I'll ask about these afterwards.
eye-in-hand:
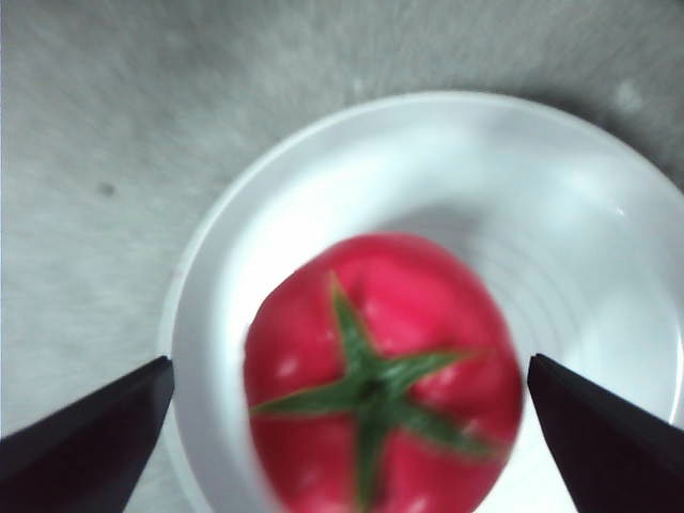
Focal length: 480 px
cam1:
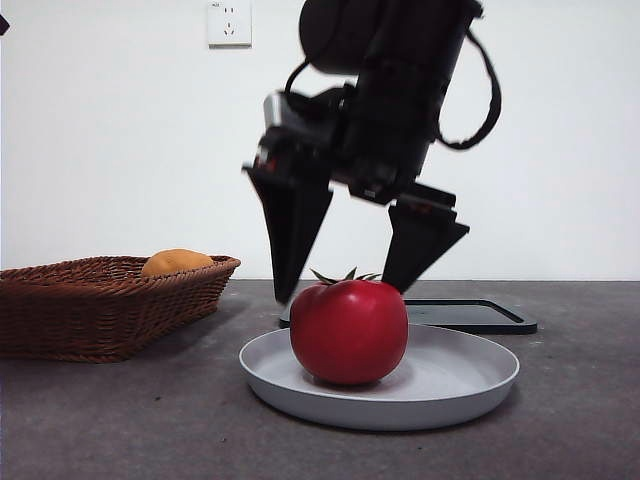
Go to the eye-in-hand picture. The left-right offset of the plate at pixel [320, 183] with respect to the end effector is 11 millimetres left.
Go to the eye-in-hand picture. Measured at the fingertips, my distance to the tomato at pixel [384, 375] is 26 millimetres.
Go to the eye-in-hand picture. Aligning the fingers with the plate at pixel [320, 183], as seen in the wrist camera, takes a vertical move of 36 millimetres up.
